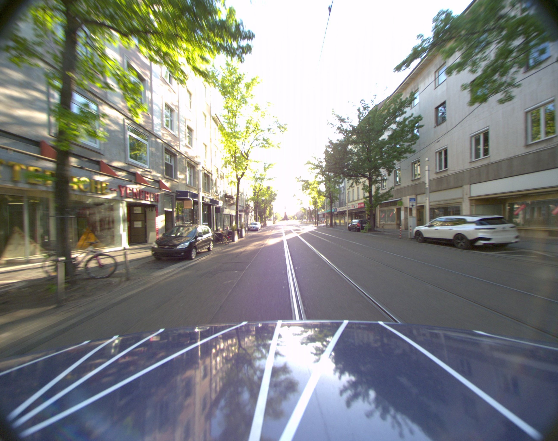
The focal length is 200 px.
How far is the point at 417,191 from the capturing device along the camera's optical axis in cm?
2032

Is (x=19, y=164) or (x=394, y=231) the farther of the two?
(x=394, y=231)

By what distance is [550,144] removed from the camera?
1021 cm

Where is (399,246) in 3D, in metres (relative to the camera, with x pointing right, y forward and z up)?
(7.21, 11.82, -1.43)

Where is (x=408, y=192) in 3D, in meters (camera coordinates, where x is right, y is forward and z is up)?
(14.26, 21.79, 3.34)

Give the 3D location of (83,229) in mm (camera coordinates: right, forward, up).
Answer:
(-13916, 13873, -514)

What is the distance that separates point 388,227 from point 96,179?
1134 inches

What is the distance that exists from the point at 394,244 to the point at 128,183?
604 inches

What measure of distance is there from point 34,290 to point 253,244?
10.4 m

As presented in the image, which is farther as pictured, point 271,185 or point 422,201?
point 271,185

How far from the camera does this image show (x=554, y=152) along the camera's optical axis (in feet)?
33.1

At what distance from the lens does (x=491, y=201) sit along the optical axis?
46.7 feet

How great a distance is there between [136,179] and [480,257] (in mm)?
18069

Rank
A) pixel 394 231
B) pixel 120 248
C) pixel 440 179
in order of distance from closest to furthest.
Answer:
pixel 120 248
pixel 440 179
pixel 394 231

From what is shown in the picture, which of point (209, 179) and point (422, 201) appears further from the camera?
point (209, 179)

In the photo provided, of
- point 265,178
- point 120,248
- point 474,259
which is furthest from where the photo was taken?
point 265,178

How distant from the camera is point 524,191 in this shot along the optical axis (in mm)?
11400

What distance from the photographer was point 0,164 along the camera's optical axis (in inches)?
242

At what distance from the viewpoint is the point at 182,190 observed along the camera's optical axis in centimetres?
1745

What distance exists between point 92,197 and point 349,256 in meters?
12.2

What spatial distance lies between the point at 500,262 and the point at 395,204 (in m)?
23.5

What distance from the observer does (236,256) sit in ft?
31.8

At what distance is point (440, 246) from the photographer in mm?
11777
